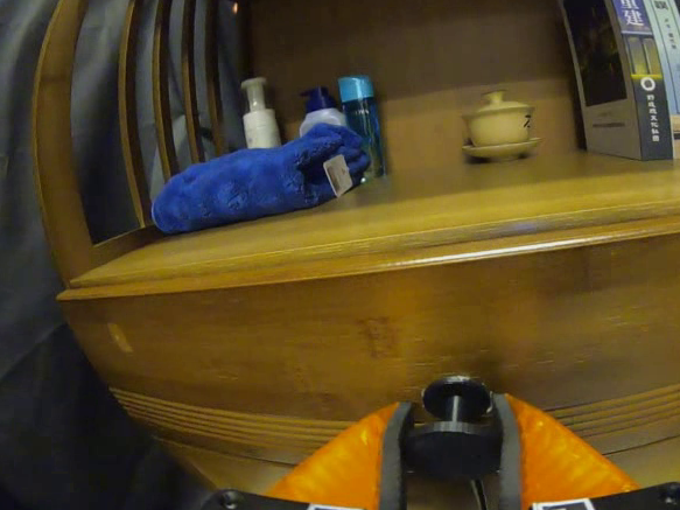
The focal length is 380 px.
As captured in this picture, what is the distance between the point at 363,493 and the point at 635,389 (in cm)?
13.3

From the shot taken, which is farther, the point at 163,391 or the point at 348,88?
the point at 348,88

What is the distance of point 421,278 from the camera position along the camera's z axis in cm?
13.9

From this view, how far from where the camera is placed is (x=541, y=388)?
138mm

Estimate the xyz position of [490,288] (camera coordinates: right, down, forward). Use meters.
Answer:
(0.055, 0.014, 0.132)

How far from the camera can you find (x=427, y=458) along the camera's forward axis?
0.366 feet

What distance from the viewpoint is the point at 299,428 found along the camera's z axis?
189 millimetres

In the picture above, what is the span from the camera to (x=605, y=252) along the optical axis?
11.3 cm

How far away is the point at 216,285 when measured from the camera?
0.576ft

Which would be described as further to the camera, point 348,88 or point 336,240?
point 348,88

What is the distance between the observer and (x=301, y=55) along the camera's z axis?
473 millimetres

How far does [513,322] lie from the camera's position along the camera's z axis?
13.3cm

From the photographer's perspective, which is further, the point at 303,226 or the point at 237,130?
the point at 237,130

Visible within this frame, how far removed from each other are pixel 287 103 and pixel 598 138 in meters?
0.41

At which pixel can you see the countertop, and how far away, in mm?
(513, 211), 142 mm

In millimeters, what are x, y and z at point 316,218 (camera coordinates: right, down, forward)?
(-15, -25, 229)

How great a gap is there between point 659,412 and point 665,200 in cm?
11.8

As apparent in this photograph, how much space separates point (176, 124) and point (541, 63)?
17.43 inches
